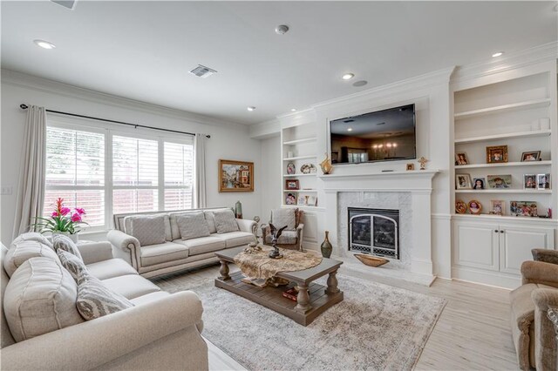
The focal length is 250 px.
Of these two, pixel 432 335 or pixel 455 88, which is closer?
pixel 432 335

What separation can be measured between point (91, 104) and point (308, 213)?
412cm

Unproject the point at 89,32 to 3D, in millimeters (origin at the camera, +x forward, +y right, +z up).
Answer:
(2459, -1832, 1478)

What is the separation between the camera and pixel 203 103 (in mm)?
4539

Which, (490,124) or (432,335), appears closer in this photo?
(432,335)

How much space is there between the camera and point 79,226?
3777mm

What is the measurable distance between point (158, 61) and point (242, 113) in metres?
2.27

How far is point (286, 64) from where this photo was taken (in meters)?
3.16

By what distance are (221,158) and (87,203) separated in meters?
2.54

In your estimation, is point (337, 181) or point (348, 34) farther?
point (337, 181)

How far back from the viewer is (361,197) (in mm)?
4234

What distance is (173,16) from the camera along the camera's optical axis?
7.41 ft

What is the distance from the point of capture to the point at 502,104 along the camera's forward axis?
3.35 meters

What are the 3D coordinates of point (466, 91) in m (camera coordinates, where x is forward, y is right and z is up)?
(3.58, 2.63, 1.32)

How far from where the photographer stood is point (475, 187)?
3432mm

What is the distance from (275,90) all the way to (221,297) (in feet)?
9.97

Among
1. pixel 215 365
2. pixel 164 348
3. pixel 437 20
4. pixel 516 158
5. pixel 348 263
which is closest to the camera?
pixel 164 348

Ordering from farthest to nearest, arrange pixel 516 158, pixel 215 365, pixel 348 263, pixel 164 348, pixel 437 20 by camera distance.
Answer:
pixel 348 263, pixel 516 158, pixel 437 20, pixel 215 365, pixel 164 348

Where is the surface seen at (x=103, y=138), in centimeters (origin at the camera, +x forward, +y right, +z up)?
(409, -283, 76)

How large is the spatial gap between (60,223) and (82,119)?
5.53 ft

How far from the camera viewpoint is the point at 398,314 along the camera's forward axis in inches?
98.0

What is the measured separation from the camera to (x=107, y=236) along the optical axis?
3.52 meters

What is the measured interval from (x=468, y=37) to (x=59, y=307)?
388 centimetres
